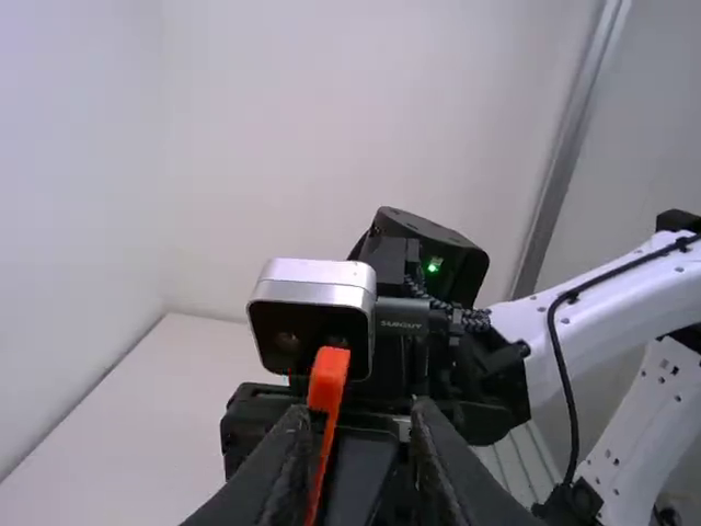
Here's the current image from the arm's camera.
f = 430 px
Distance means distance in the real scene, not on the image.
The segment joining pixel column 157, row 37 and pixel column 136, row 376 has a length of 635 mm.
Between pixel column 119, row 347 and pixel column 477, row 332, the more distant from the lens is pixel column 119, row 347.
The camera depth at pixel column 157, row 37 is 798 mm.
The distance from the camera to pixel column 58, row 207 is 616 mm.
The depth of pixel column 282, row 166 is 888 mm.
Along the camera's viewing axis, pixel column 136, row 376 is 784 mm out.
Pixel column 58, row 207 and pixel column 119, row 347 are 328 mm apart.
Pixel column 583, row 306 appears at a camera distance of 304 mm.
